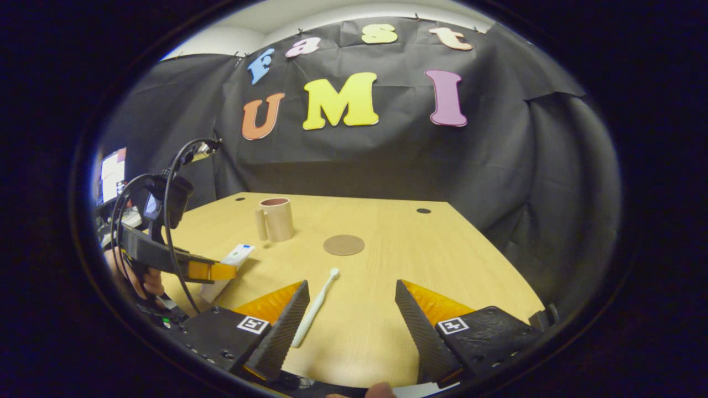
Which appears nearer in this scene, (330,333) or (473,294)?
(330,333)

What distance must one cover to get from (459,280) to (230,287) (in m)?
0.404

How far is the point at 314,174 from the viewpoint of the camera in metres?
0.808

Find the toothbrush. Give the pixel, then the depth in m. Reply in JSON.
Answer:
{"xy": [316, 307], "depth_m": 0.207}

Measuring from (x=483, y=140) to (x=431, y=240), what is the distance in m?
0.531

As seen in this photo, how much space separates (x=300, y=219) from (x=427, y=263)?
0.418 meters

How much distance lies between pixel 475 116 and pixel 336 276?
0.785m

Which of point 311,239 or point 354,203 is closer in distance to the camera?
point 311,239

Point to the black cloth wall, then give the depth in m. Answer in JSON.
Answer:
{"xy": [498, 166], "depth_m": 0.542}

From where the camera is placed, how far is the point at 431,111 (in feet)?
1.834

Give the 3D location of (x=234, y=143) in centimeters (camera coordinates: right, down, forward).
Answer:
(-78.3, -45.2, 88.4)

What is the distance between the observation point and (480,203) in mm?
626

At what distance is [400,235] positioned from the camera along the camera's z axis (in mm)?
441

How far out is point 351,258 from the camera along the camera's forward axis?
347 millimetres

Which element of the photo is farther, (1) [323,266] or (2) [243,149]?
(2) [243,149]

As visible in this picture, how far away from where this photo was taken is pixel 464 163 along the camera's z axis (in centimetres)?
60.2

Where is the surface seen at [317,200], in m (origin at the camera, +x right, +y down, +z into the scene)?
(-0.171, -0.021, 0.773)

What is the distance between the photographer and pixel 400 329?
16.7 cm

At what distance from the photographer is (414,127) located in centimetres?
61.0
